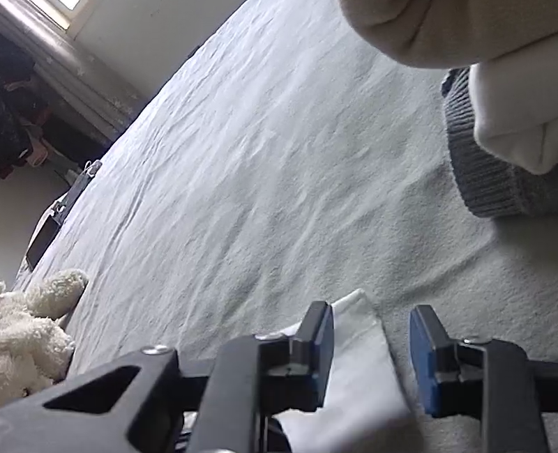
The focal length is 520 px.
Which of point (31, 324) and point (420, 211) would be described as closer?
point (420, 211)

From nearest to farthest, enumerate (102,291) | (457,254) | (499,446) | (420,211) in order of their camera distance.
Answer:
(499,446) < (457,254) < (420,211) < (102,291)

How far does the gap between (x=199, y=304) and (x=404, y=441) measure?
22.0cm

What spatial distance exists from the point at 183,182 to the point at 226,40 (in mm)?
534

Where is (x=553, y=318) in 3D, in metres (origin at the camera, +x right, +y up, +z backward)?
(0.083, -0.030, -0.141)

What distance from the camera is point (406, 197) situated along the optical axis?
23.6 cm

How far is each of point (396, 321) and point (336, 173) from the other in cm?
12.9

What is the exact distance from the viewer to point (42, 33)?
2.22 meters

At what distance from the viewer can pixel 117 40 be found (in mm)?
2356

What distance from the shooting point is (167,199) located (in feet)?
1.95

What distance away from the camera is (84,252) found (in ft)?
2.80

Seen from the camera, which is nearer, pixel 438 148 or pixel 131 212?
pixel 438 148

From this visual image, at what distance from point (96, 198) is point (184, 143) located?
51.1 cm

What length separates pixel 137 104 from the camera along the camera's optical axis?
8.127 feet

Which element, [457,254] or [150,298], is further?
[150,298]

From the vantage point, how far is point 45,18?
7.494 feet

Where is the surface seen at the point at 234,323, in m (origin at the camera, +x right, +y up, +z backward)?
(-0.028, -0.057, -0.305)

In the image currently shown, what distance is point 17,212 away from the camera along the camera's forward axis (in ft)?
7.88

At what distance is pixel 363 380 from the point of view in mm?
191

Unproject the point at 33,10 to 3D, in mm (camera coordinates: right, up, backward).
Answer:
(-1279, 1033, -2239)

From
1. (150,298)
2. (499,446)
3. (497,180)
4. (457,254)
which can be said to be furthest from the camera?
(150,298)

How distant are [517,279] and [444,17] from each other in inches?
3.57

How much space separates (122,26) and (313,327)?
8.285 ft
